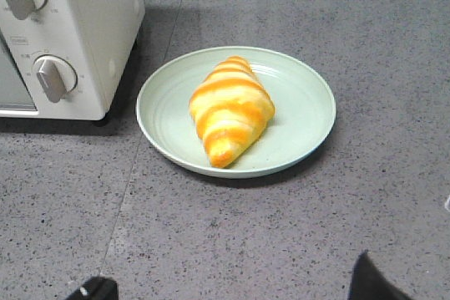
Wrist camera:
required jaw opening for the bread at pixel [231, 109]: 7.5 centimetres
range to the pale green plate at pixel [300, 125]: 41.7 centimetres
distance from camera to the bread at pixel [231, 109]: 37.6 centimetres
